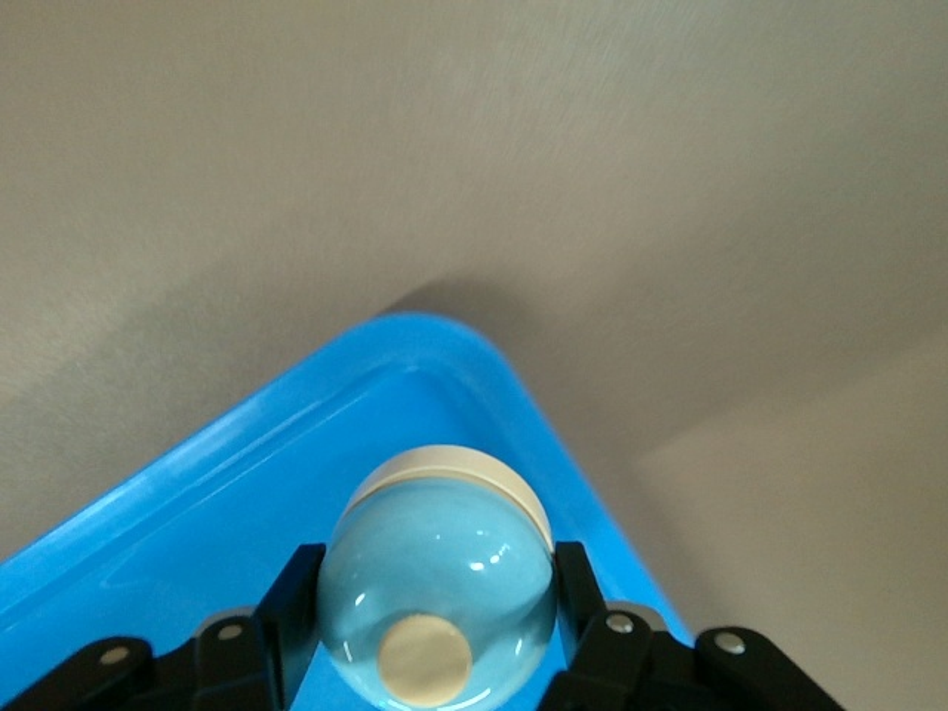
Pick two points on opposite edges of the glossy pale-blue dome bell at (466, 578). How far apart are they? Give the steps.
Actual span ≈ 5.4 cm
Edges: (319, 578), (554, 578)
Span in the image = 554 - 319 = 235 px
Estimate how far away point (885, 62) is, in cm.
19.3
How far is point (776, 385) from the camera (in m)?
0.220
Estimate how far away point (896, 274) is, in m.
0.212
